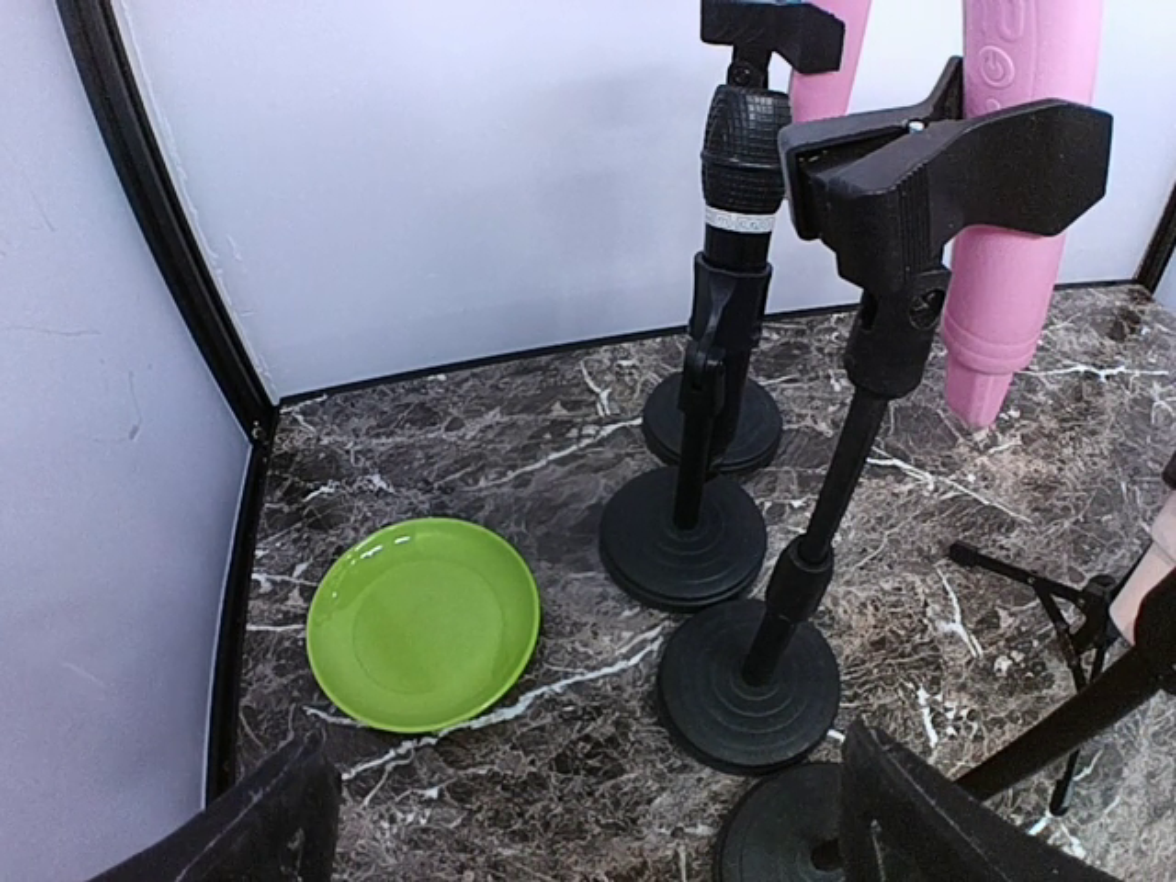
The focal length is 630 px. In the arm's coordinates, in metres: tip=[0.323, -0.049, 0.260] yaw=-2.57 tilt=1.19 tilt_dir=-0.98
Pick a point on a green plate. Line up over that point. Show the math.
Green plate: pixel (423, 625)
Going straight down, the gripper lands: below the image
Offset right in the image ≈ -0.112 m
Offset up in the image ≈ 0.159 m
Image right, in the arm's axes = (cos(yaw), sin(yaw)) = (cos(-2.57), sin(-2.57)) = (-0.841, -0.541)
Image up, in the arm's axes = (-sin(yaw), cos(yaw)) = (0.541, -0.841)
Move = offset right × image right + offset up × image up = -0.112 × (-0.841, -0.541) + 0.159 × (0.541, -0.841) = (0.180, -0.073) m
Goal = tip + move = (0.323, -0.049) + (0.180, -0.073) = (0.503, -0.122) m
Length of the move = √(0.180² + (-0.073)²) = 0.194 m
Lined up to begin with (within 0.02 m)? 0.194 ≥ 0.02, so no
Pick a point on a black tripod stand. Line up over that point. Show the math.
Black tripod stand: pixel (888, 182)
Going straight down, the gripper lands: below the image
Offset right in the image ≈ 0.062 m
Offset up in the image ≈ 0.082 m
Image right, in the arm's axes = (cos(yaw), sin(yaw)) = (cos(-2.57), sin(-2.57)) = (-0.841, -0.541)
Image up, in the arm's axes = (-sin(yaw), cos(yaw)) = (0.541, -0.841)
Move = offset right × image right + offset up × image up = 0.062 × (-0.841, -0.541) + 0.082 × (0.541, -0.841) = (-0.008, -0.103) m
Goal = tip + move = (0.323, -0.049) + (-0.008, -0.103) = (0.315, -0.152) m
Length of the move = √((-0.008)² + (-0.103)²) = 0.103 m
Lined up to begin with (within 0.02 m)? 0.103 ≥ 0.02, so no
